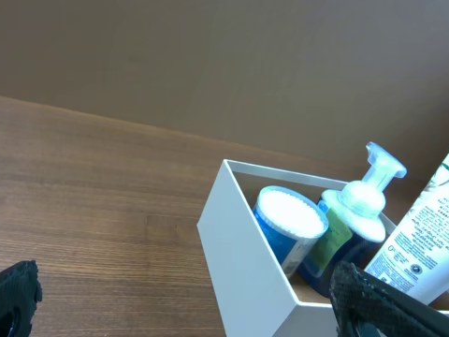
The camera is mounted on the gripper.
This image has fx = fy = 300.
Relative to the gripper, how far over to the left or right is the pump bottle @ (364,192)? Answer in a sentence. The left/right displacement of the pump bottle @ (364,192) relative to the tool tip is 18.6cm right.
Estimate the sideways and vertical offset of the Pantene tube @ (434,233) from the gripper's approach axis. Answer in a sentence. Aligning the claw with the Pantene tube @ (434,233) in gripper coordinates takes 20.3cm right and 8.2cm down.
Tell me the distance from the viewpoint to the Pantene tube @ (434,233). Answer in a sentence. Looking through the camera, the Pantene tube @ (434,233) is about 24.5cm away.
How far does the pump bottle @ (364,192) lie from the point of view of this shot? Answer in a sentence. Looking through the camera, the pump bottle @ (364,192) is about 31.5cm away.
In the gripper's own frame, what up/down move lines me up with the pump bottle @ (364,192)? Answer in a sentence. The up/down offset of the pump bottle @ (364,192) from the tool axis, in the gripper's frame, is 8.8cm down.
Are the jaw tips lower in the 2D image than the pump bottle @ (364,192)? Yes.
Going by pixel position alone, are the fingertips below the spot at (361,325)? No.
